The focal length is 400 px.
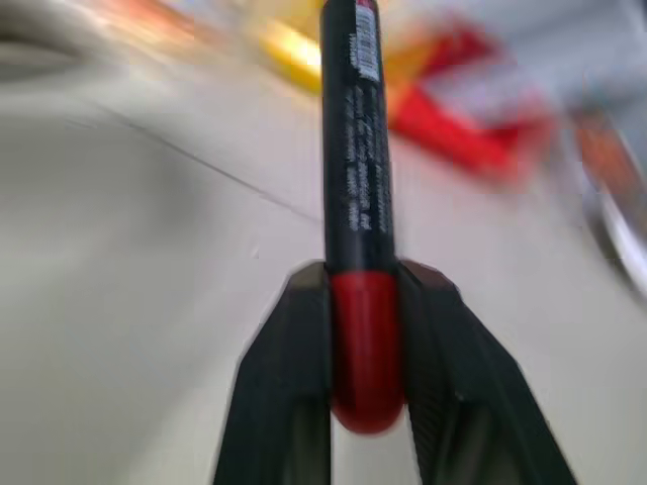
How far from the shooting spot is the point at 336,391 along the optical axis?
0.08 m

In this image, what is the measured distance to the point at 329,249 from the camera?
0.298 ft

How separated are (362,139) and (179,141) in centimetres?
20.1

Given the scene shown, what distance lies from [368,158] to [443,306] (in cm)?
3.9

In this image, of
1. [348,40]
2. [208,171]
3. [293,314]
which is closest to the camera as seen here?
[293,314]

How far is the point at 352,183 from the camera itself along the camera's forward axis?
0.09 meters

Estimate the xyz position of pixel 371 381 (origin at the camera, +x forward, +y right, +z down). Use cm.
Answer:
(7.6, 1.0, 2.6)

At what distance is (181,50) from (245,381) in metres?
0.34

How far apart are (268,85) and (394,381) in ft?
1.07

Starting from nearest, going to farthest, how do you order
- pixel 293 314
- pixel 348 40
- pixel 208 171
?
pixel 293 314 < pixel 348 40 < pixel 208 171

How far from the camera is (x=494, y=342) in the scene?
66 mm

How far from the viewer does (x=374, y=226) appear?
88 millimetres

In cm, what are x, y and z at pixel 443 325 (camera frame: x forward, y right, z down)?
(6.7, 2.1, 1.4)

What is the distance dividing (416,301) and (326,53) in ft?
0.22

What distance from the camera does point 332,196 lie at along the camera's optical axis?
93 mm

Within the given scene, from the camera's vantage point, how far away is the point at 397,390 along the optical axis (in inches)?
3.03

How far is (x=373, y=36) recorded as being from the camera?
0.10 m

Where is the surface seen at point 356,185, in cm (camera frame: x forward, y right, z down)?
(9.1, 0.8, -1.3)

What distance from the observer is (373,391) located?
0.07 m

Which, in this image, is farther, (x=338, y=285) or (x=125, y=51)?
(x=125, y=51)

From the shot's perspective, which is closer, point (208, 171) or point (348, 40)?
point (348, 40)

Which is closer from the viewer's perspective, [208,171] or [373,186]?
[373,186]

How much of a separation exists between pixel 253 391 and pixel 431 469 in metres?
0.03
